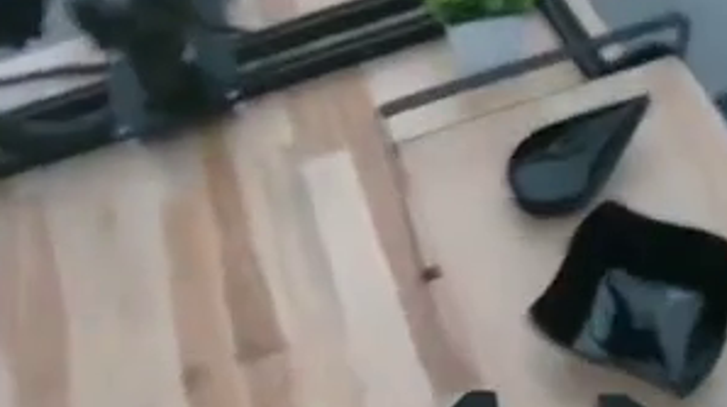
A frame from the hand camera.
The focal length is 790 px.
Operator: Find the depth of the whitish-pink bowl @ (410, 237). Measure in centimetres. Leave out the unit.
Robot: Not found.
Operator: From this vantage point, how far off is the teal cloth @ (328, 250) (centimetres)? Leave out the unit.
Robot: Teal cloth not found.
